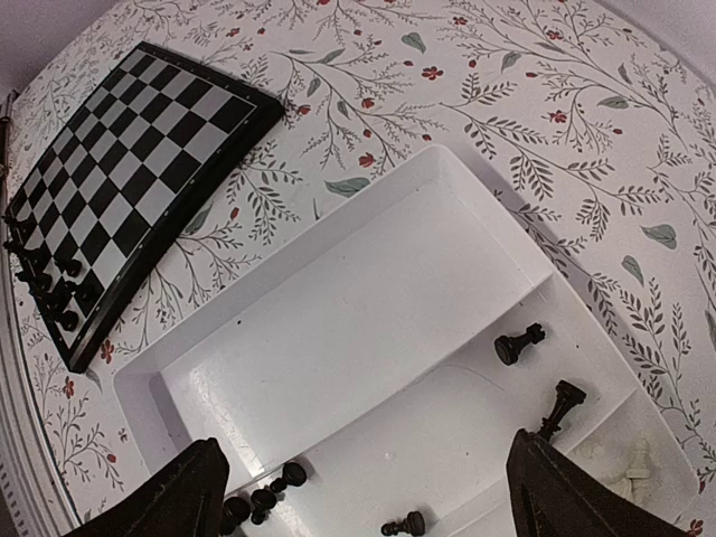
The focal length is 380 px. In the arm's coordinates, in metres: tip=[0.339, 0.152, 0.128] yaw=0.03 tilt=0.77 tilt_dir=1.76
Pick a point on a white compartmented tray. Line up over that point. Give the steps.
White compartmented tray: at (358, 302)
Where the gripper would land: (396, 421)
Offset right in the image ≈ -0.021 m
Offset up in the image ≈ 0.072 m
Image right, in the arm's axes = (cos(yaw), sin(yaw)) = (cos(0.03), sin(0.03)) = (1.000, 0.030)
Image up, in the arm's axes = (-sin(yaw), cos(yaw)) = (-0.030, 1.000)
Move = offset right × image right + offset up × image up = -0.021 × (1.000, 0.030) + 0.072 × (-0.030, 1.000) = (-0.023, 0.071) m
New position = tip + move = (0.339, 0.152) + (-0.023, 0.071) = (0.316, 0.223) m
Distance to move = √((-0.023)² + 0.071²) = 0.075 m
Lined up to begin with (within 0.02 m)? 0.075 ≥ 0.02, so no
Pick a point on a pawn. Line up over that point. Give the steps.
Pawn: at (404, 523)
Where the gripper would land: (396, 421)
Offset right in the image ≈ 0.003 m
Offset up in the image ≈ -0.060 m
Image right, in the arm's axes = (cos(yaw), sin(yaw)) = (cos(0.03), sin(0.03)) = (1.000, 0.030)
Image up, in the arm's axes = (-sin(yaw), cos(yaw)) = (-0.030, 1.000)
Move = offset right × image right + offset up × image up = 0.003 × (1.000, 0.030) + (-0.060) × (-0.030, 1.000) = (0.005, -0.060) m
New position = tip + move = (0.339, 0.152) + (0.005, -0.060) = (0.344, 0.092) m
Distance to move = √(0.005² + (-0.060)²) = 0.060 m
Lined up to begin with (within 0.02 m)? 0.060 ≥ 0.02, so no
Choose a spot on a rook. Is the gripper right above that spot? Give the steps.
Rook: at (517, 345)
Where the gripper would land: (396, 421)
Offset right in the image ≈ 0.070 m
Offset up in the image ≈ 0.038 m
Image right, in the arm's axes = (cos(yaw), sin(yaw)) = (cos(0.03), sin(0.03)) = (1.000, 0.030)
Image up, in the arm's axes = (-sin(yaw), cos(yaw)) = (-0.030, 1.000)
Move = offset right × image right + offset up × image up = 0.070 × (1.000, 0.030) + 0.038 × (-0.030, 1.000) = (0.069, 0.040) m
New position = tip + move = (0.339, 0.152) + (0.069, 0.040) = (0.408, 0.192) m
Distance to move = √(0.069² + 0.040²) = 0.080 m
Lined up (within 0.02 m)? 0.080 ≥ 0.02, so no
